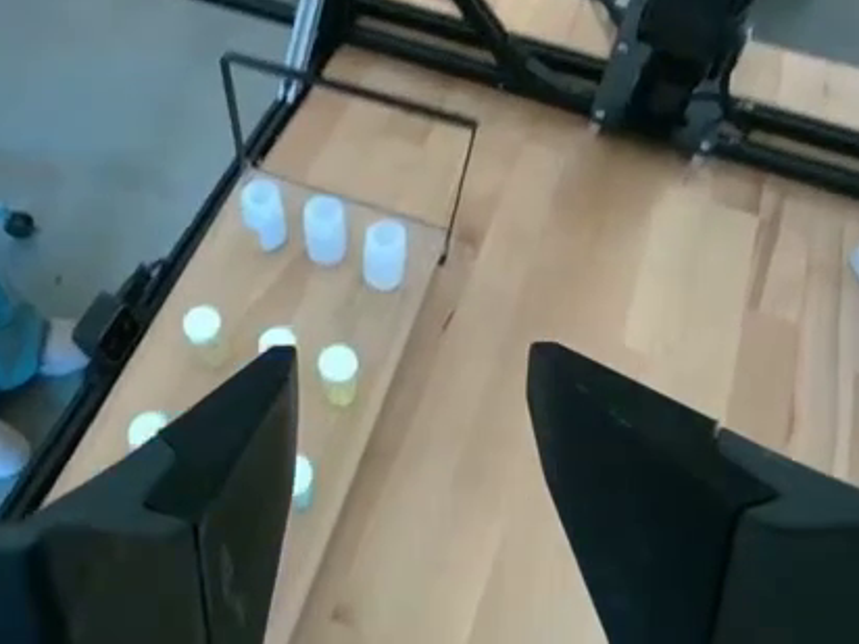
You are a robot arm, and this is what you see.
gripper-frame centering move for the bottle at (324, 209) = left 3.6 cm and down 8.9 cm
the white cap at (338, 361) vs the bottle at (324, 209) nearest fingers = white cap
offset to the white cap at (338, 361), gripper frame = left 2.2 cm, down 16.8 cm and forward 31.7 cm
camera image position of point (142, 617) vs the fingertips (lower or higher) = lower
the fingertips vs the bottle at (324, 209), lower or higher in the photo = lower
